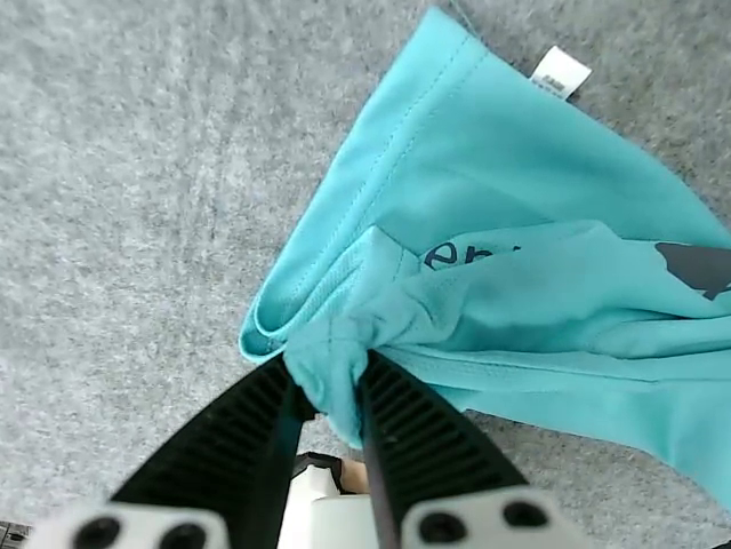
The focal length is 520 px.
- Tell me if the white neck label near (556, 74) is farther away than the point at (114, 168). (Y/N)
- N.
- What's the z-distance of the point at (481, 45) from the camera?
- The point at (481, 45) sits about 13.9 centimeters away.
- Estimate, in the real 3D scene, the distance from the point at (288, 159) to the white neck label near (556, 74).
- Roughly 8.3 centimeters in a straight line.
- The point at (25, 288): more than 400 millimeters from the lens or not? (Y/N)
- N.
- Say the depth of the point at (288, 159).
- 16.8 centimeters or so.
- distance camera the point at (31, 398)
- The camera is 22.1 centimeters from the point at (31, 398).
